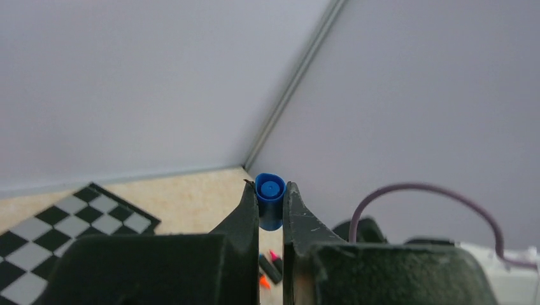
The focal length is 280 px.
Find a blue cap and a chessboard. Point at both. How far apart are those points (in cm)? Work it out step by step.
Blue cap: pixel (270, 203), depth ≈ 12.8 cm
Chessboard: pixel (38, 235), depth ≈ 40.6 cm
Offset in the image plane ≈ 36.5 cm
Depth offset = 40.6 - 12.8 = 27.8 cm
Straight-line distance = √(offset in the image plane² + depth offset²) = √(36.5² + 27.8²) = 45.9 cm
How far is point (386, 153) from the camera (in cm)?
76.0
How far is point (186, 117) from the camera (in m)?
0.680
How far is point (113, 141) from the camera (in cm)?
57.4
